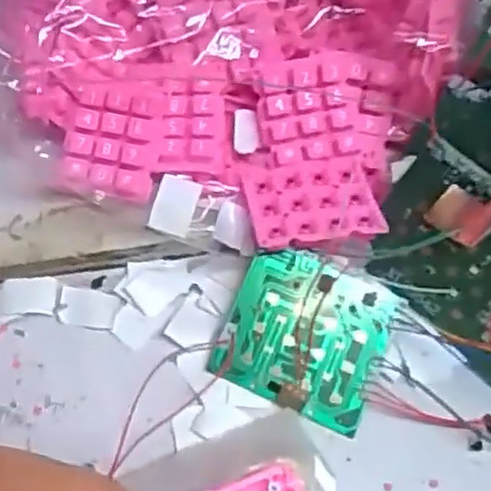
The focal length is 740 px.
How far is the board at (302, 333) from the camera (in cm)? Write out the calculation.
Edges: (233, 300), (381, 361)
Actual span ≈ 7.5 cm
Span in pixels = √((381 − 233)² + (361 − 300)²) = 160 px
Distance = focal length × actual span ÷ span in pixels = 740 × 7.5 ÷ 160 = 34.7 cm
